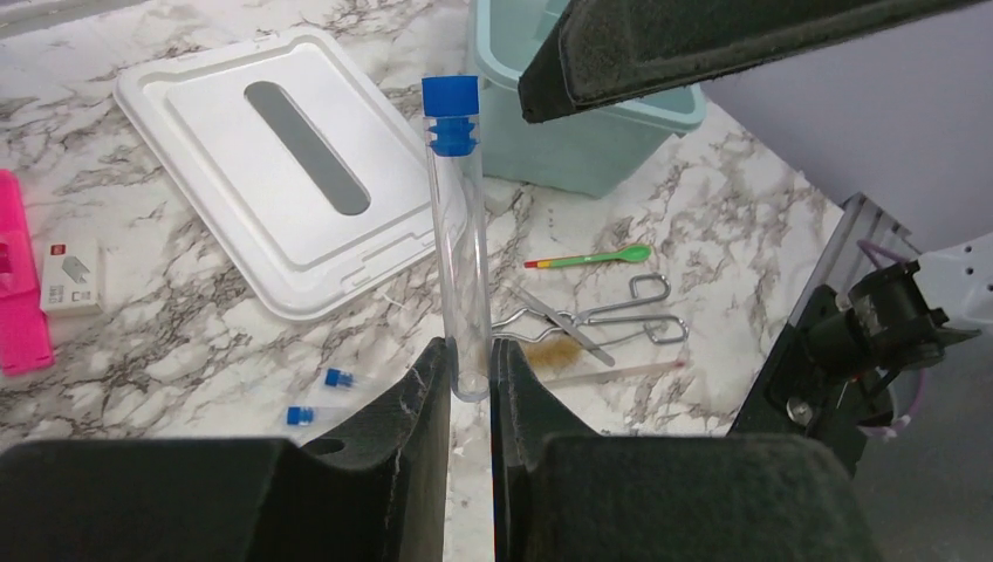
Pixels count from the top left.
Is the horizontal gap from the white lid to the right edge bigger than half the image width?
Options: yes | no
yes
A stop to keep the white lid from being shoved away by the gripper should go on which side of the white lid, right or left, in the camera's view?
Options: right | left
left
